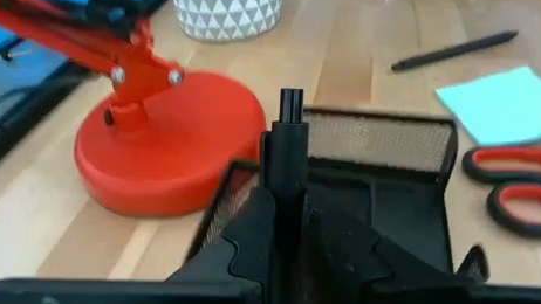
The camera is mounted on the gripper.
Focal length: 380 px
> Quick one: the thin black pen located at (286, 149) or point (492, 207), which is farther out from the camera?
point (492, 207)
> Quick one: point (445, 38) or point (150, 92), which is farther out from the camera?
point (445, 38)
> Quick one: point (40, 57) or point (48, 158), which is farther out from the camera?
point (40, 57)
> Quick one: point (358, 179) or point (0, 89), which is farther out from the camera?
point (0, 89)
